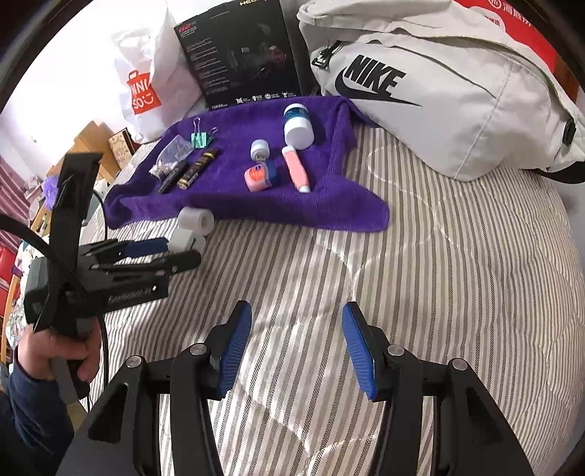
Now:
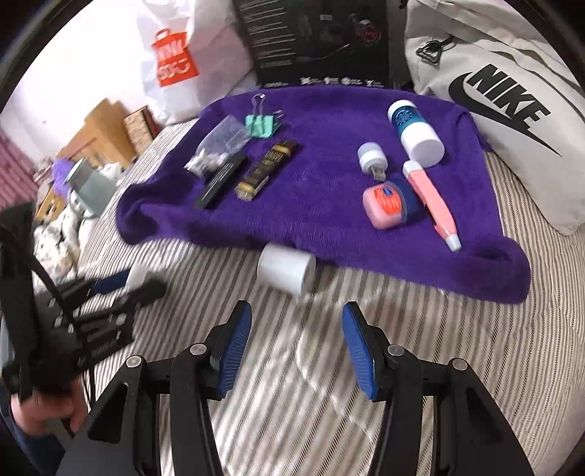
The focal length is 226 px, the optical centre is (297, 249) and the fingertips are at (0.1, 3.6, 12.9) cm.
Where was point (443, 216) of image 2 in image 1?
[298, 176]
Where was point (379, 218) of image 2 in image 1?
[250, 184]
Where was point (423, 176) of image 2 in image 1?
[292, 154]
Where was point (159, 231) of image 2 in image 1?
[132, 216]
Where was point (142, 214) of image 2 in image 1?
[121, 204]
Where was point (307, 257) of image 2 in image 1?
[202, 210]
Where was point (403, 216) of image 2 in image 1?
[266, 180]
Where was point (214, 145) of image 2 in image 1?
[168, 156]
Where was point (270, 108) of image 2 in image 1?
[209, 126]
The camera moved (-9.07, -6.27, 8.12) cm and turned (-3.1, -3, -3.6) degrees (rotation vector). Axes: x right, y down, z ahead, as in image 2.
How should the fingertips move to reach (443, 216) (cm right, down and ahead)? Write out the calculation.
Same point in image 1: (298, 176)
Lens distortion: too large to triangulate
Depth by eye: about 14.2 cm
Right of the camera: about 10.9 cm
Down from the camera: about -2.4 cm
From the fingertips = (right, down, depth) - fingertips = (10.9, -2.4, 14.2) - (0.1, 3.6, 12.9) = (10.8, -6.0, 1.3) cm
Is that point where the fingertips would close? no
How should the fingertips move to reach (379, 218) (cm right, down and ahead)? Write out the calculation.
Same point in image 1: (250, 184)
Lens distortion: small
Corrected for the turn = (250, 184) rotated by (3.1, 3, 3.6) degrees = (266, 169)
Shift in x = 266 - 379 = -113 px
Pixels from centre = 266 - 297 = -31 px
Depth = (focal length * move right - pixels from centre * move ahead) / shift = (226 * (-9.07) - (-31) * 8.12) / (-113) = (-2049.82 - (-251.72)) / (-113) = -1798.1 / (-113) = 15.9 cm
Right of the camera: about 6.1 cm
Down from the camera: about -2.3 cm
From the fingertips = (right, down, depth) - fingertips = (6.1, -2.3, 15.9) - (0.1, 3.6, 12.9) = (6.0, -5.9, 3.0) cm
Is that point where the fingertips would close? no
